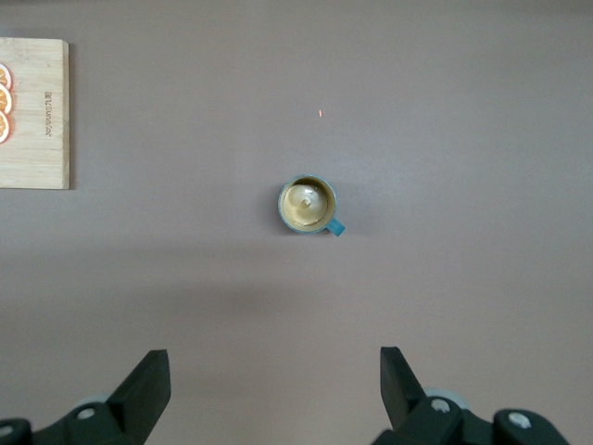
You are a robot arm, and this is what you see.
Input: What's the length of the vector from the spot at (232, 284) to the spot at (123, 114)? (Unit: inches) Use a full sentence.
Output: A straight line from the spot at (232, 284) to the spot at (123, 114) would be 13.1 inches long.
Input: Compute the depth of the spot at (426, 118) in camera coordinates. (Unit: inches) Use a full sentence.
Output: The distance between the lens and the spot at (426, 118) is 23.0 inches.
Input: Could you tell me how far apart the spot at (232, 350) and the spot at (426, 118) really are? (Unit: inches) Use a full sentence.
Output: The distance from the spot at (232, 350) to the spot at (426, 118) is 19.9 inches.
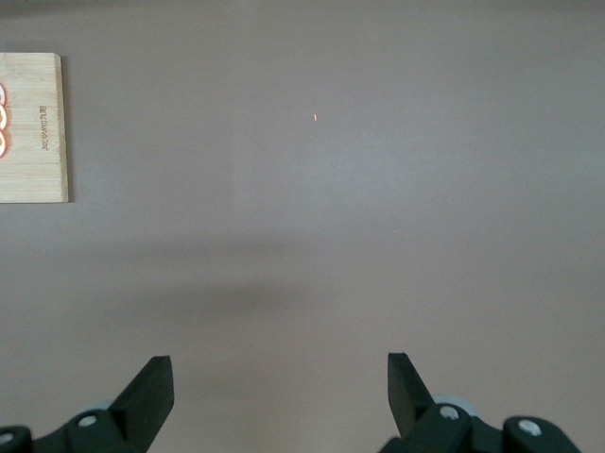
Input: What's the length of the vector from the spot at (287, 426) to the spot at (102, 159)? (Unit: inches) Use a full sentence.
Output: A straight line from the spot at (287, 426) to the spot at (102, 159) would be 21.8 inches long.
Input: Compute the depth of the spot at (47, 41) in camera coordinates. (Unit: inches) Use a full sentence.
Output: The distance between the lens and the spot at (47, 41) is 23.2 inches.
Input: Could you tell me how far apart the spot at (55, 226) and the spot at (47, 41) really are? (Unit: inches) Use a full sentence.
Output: The distance from the spot at (55, 226) to the spot at (47, 41) is 11.8 inches.
